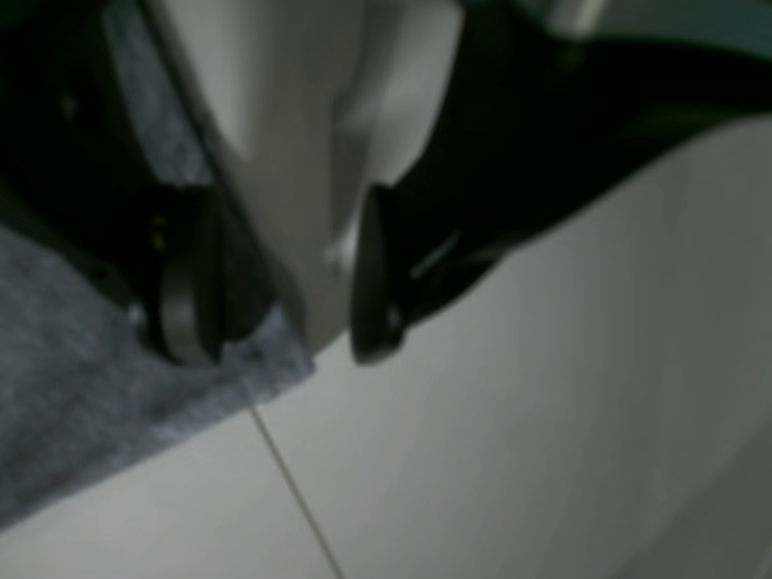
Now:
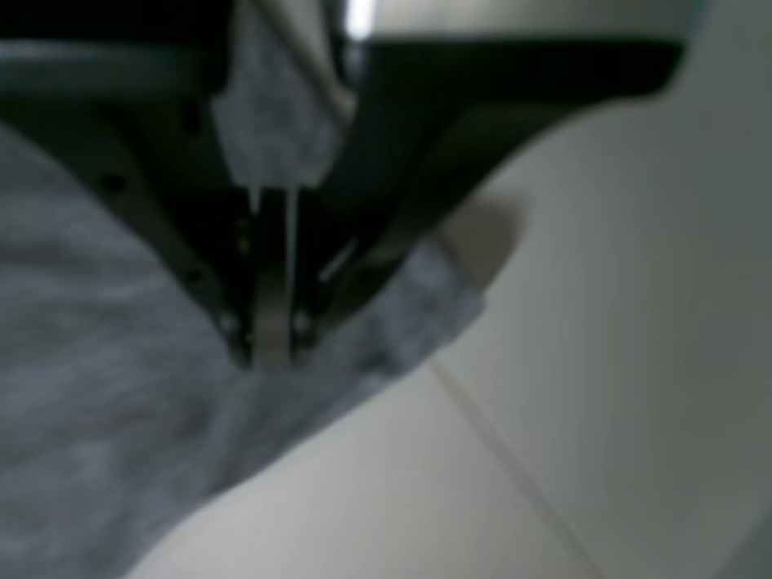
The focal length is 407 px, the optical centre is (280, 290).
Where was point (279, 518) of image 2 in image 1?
out of view
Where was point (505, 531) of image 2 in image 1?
out of view
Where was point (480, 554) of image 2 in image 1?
out of view
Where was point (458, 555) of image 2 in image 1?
out of view
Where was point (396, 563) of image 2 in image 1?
out of view
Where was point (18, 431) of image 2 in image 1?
out of view
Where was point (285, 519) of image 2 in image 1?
out of view
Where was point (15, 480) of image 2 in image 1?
out of view
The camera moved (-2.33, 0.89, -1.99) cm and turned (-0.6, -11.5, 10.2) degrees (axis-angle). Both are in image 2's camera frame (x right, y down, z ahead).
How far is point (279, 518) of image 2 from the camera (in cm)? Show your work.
Same point in image 1: out of view, so can't triangulate
Estimated depth ≈ 15.1 cm
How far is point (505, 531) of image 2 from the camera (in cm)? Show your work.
Same point in image 1: out of view, so can't triangulate
Estimated depth ≈ 16.2 cm
